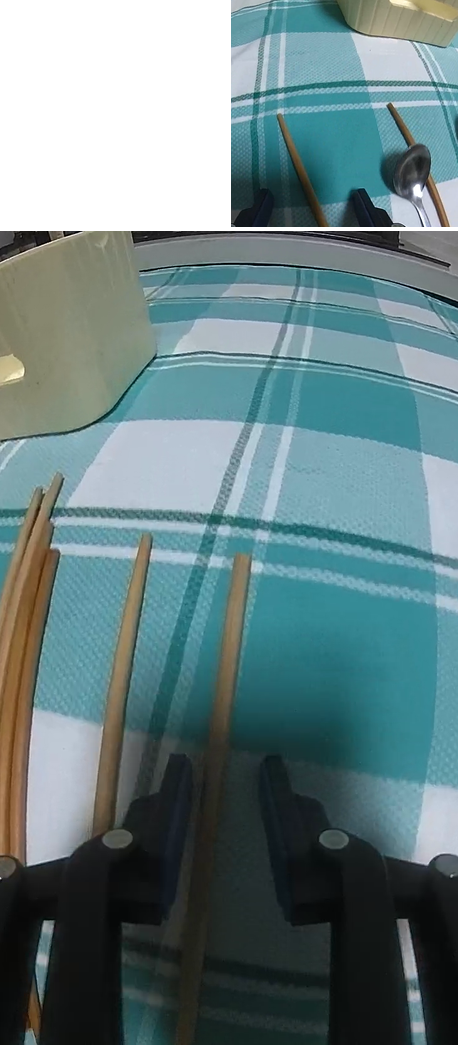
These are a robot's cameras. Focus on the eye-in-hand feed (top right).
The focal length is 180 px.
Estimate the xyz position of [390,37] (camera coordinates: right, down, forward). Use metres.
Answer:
(0.058, -0.095, 0.204)

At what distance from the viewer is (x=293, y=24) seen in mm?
193

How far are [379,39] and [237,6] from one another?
8.68 inches

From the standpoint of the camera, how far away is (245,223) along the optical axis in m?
0.064

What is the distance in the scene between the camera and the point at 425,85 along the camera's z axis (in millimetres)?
175

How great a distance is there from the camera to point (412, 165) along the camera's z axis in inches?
4.35

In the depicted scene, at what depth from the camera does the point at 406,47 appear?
20.0 cm

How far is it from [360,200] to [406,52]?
0.553 feet

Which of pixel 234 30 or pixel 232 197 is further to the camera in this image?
pixel 234 30

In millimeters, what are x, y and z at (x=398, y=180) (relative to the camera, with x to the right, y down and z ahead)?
(38, 43, 112)

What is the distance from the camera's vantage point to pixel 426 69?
189 mm

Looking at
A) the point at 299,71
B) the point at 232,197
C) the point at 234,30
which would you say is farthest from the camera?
the point at 234,30

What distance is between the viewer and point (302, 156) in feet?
0.408

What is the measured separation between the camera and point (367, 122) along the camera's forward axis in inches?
5.71

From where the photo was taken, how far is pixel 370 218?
0.266ft

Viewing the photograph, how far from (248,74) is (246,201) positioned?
4.47 inches

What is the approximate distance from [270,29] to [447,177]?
0.781ft

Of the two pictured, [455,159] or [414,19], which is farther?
[414,19]

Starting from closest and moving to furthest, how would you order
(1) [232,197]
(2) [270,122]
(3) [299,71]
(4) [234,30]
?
(1) [232,197], (2) [270,122], (3) [299,71], (4) [234,30]

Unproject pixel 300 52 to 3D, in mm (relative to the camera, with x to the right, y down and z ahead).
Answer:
(-42, -63, 171)

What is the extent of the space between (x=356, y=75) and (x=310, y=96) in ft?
0.157

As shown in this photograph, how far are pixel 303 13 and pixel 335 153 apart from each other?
185 millimetres

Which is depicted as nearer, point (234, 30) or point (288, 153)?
point (288, 153)
